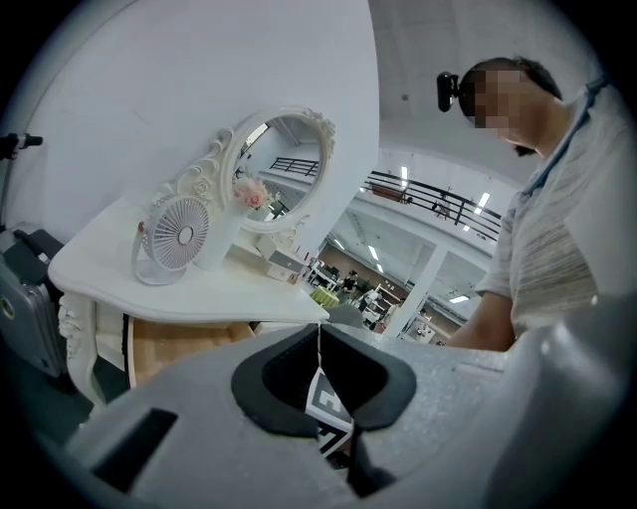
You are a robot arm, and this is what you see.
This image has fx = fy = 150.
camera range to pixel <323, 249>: 599cm
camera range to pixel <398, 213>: 286cm
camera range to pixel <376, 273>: 526cm
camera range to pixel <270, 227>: 75cm
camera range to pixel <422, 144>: 311cm
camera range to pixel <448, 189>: 334cm
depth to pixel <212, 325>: 37cm
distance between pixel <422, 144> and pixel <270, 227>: 479cm
